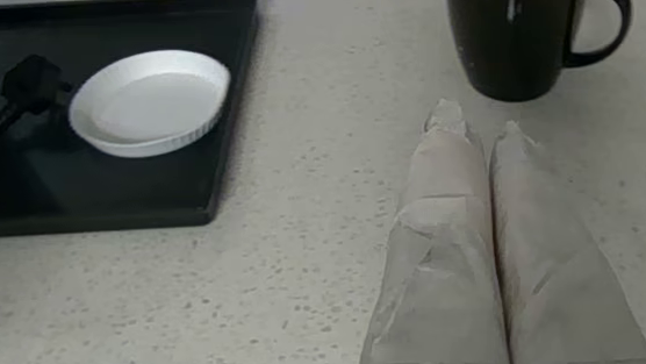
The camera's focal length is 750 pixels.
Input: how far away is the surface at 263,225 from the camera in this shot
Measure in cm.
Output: 41.8
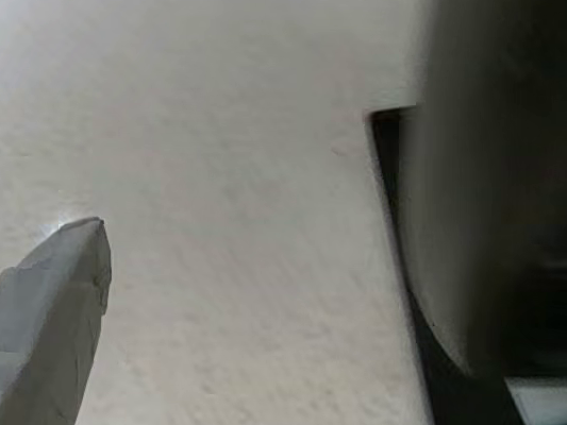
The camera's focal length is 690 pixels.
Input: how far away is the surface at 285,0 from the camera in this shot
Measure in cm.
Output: 42.8
